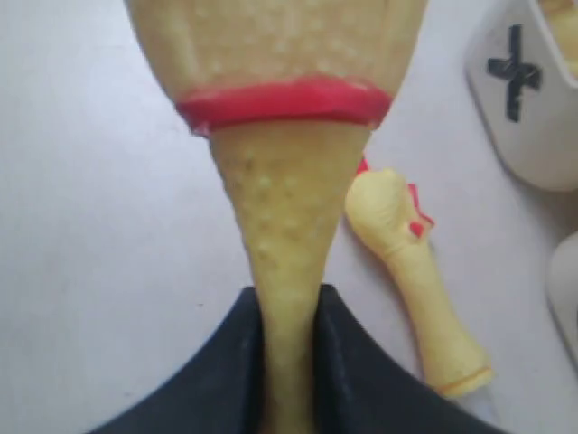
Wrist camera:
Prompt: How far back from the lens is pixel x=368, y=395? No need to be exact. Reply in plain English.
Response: The range from the camera to pixel x=368, y=395 is 7 cm.

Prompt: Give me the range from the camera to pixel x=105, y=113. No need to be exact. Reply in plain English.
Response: Judging by eye, pixel x=105, y=113 is 33 cm from the camera.

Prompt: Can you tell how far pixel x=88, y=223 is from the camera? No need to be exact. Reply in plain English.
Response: Pixel x=88, y=223 has a depth from the camera of 30 cm.

